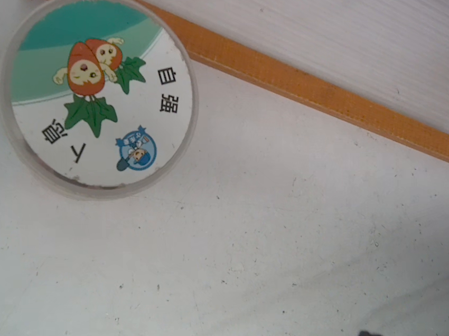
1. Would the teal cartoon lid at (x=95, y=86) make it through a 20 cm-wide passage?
yes
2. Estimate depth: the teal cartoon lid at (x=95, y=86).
about 5.8 in
